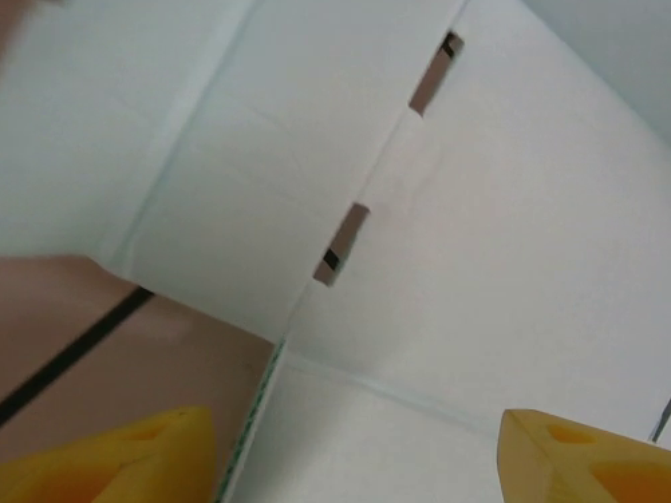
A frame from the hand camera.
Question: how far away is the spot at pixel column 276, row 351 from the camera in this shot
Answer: Around 12.4 centimeters.

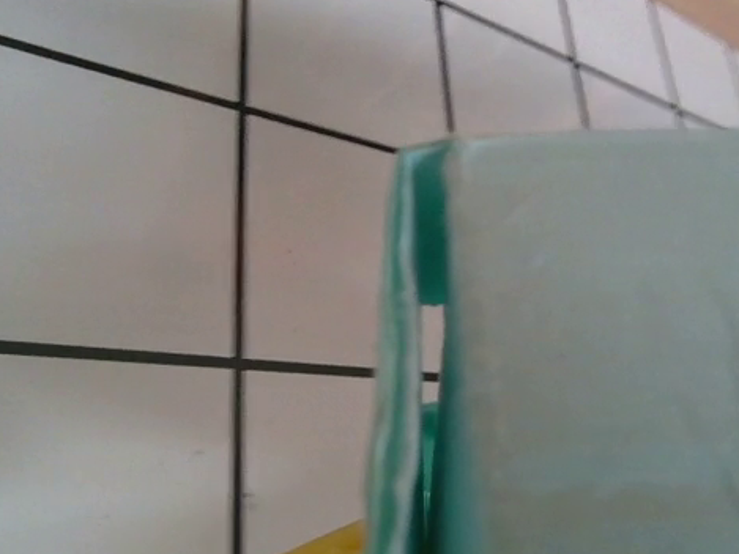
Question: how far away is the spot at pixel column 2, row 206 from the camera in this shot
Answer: Around 19.2 centimeters.

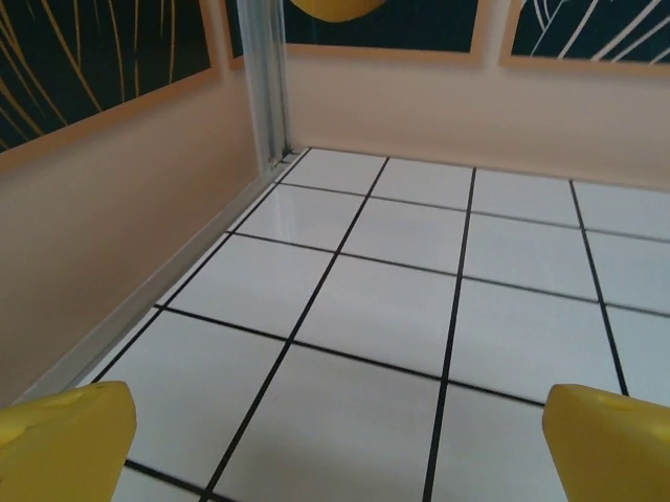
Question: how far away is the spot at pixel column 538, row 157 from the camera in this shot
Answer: Around 47.6 centimeters.

